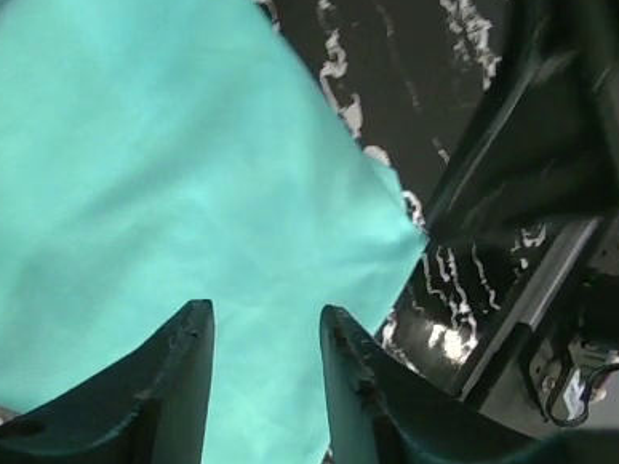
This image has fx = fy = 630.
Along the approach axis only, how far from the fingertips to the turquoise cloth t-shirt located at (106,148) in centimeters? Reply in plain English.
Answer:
The remaining forward travel before the fingers are even with the turquoise cloth t-shirt is 9.4 cm.
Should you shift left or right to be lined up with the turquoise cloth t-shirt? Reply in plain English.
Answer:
In the photo, the turquoise cloth t-shirt is found to the left of the gripper.
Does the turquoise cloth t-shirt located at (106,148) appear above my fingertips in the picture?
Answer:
Yes.
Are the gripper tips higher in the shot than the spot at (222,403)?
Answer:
Yes.
